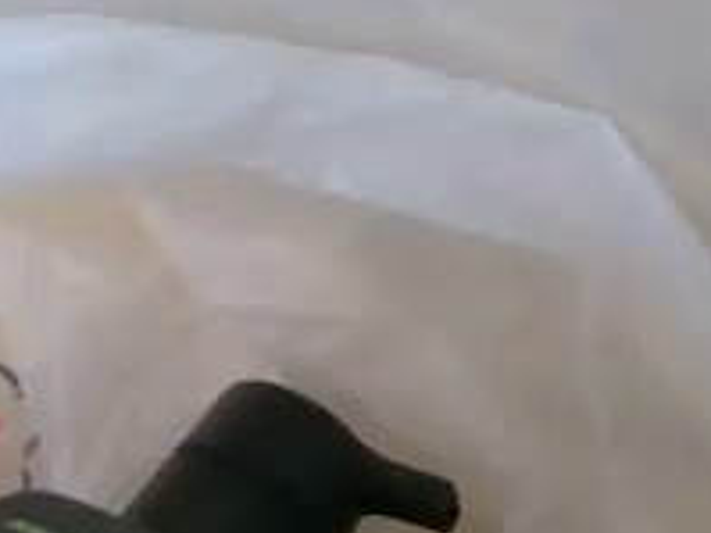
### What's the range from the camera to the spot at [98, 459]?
21.3 centimeters.

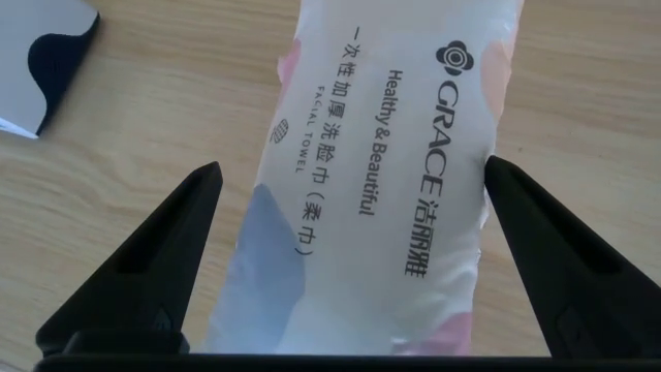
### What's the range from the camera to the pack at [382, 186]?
10.8 centimeters.

